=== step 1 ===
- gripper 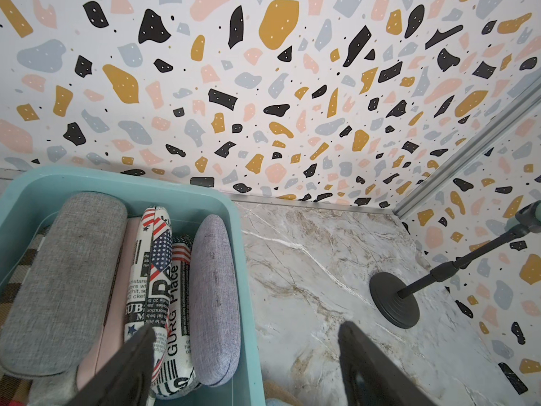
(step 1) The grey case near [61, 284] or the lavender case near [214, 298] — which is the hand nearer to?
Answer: The lavender case is closer.
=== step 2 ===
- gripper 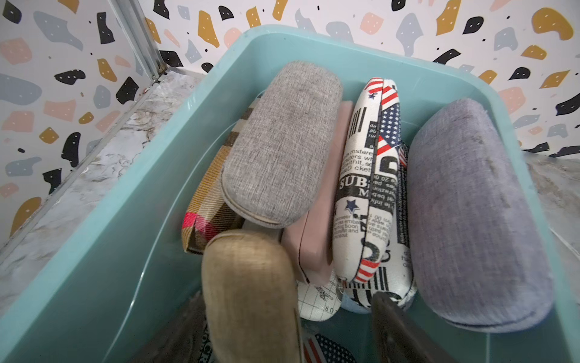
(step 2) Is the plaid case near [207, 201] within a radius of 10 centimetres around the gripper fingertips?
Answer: Yes.
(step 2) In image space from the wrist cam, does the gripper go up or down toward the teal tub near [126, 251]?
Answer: Up.
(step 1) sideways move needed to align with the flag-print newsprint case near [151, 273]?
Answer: My estimate is 8.8 centimetres left.
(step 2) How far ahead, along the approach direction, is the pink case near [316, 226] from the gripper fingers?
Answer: The pink case near [316, 226]: 4.9 centimetres.
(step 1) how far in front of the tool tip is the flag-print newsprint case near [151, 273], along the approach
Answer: Something like 11.2 centimetres.
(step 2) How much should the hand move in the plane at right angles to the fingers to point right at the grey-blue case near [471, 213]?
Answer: That's 10.1 centimetres right and 2.7 centimetres up.
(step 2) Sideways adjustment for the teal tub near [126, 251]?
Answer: For the teal tub near [126, 251]: 8.6 centimetres left.
